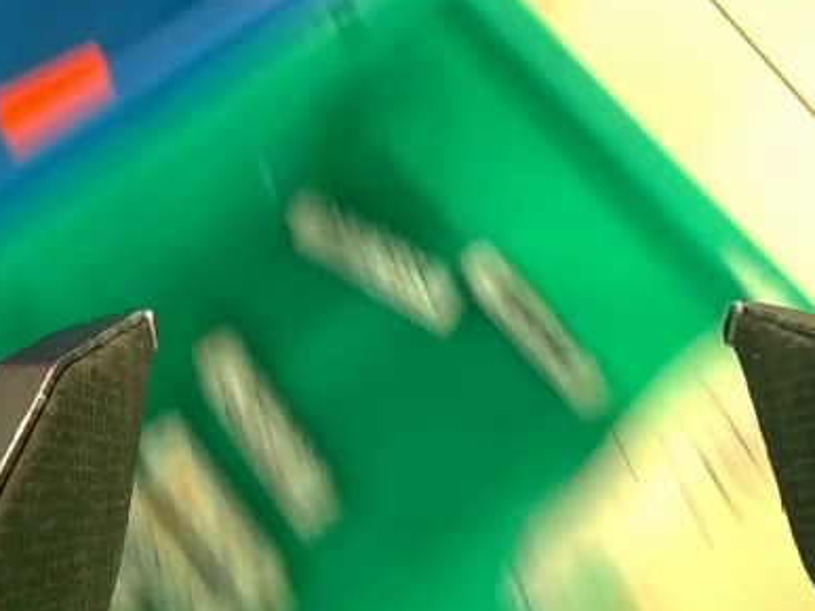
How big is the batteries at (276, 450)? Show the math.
Real span: about 5.4 cm
Endpoints: (202, 338), (327, 526)
Span in the image = sqrt((327 - 202)^2 + (526 - 338)^2) = 226 px
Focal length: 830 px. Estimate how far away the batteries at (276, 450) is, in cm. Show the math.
Distance from the camera = focal length * real span / span in the image = 830 * 5.4 / 226 = 19.8 cm
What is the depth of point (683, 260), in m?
0.169
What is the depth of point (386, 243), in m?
0.219
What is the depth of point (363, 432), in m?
0.206
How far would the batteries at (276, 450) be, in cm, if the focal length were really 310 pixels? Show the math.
Distance from the camera = focal length * real span / span in the image = 310 * 5.4 / 226 = 7.4 cm
